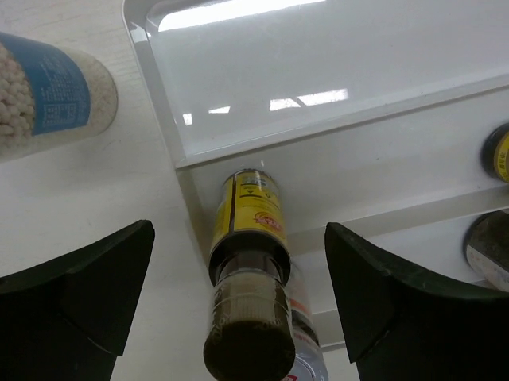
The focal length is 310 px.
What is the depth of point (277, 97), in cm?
21.4
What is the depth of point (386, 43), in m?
0.204
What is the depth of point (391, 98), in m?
0.214
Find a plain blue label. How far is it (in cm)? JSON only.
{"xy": [57, 82], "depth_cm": 15.0}
